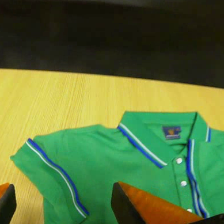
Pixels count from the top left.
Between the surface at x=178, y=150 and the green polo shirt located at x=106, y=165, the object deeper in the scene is the surface at x=178, y=150.
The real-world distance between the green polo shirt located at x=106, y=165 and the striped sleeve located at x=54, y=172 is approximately 6.4 centimetres.
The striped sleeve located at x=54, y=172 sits 19.6 centimetres from the camera.
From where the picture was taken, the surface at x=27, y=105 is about 26.7 centimetres away.
